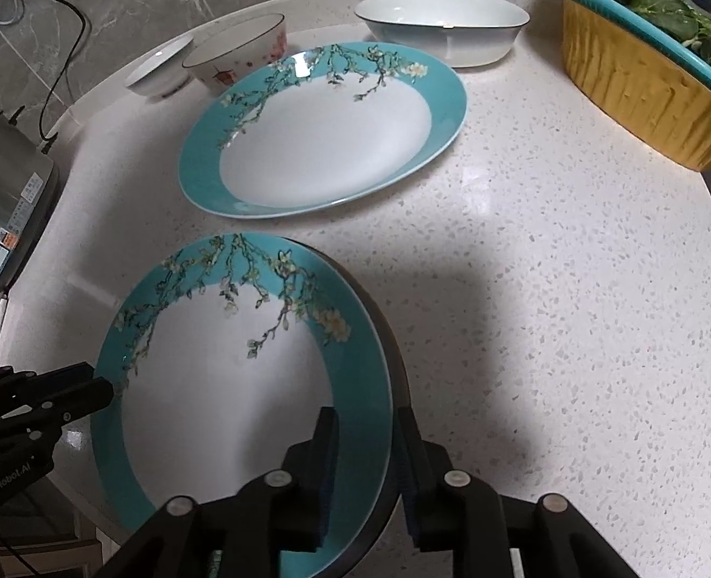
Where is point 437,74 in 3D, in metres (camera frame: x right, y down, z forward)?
(0.060, -0.165, 0.204)

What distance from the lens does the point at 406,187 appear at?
19.6 cm

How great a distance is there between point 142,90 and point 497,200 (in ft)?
1.485

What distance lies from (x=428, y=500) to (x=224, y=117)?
0.955 ft

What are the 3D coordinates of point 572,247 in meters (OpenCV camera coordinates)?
(0.126, -0.028, 0.161)

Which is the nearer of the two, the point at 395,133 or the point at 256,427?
the point at 256,427

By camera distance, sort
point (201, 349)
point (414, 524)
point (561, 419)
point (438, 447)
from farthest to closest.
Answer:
point (201, 349)
point (561, 419)
point (438, 447)
point (414, 524)

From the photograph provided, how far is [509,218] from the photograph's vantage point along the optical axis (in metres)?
0.175

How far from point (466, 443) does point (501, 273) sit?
8.9 cm

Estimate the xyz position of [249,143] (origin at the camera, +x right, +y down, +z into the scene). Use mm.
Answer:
(-83, -117, 234)

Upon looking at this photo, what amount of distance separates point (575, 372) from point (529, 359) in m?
0.027

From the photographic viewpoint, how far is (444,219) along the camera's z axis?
0.596 feet

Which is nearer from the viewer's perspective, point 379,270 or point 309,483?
point 309,483

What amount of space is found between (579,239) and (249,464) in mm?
223

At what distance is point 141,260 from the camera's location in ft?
0.723

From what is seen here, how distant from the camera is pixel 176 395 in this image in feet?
0.553

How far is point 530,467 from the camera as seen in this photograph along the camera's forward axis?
0.122 meters

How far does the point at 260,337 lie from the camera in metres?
0.167

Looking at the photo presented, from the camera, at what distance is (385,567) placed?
11.5 centimetres

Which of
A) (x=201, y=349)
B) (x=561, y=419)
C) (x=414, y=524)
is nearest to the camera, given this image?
(x=414, y=524)

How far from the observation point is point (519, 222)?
0.173 metres

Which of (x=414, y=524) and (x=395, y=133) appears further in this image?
(x=395, y=133)

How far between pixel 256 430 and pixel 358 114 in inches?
8.87
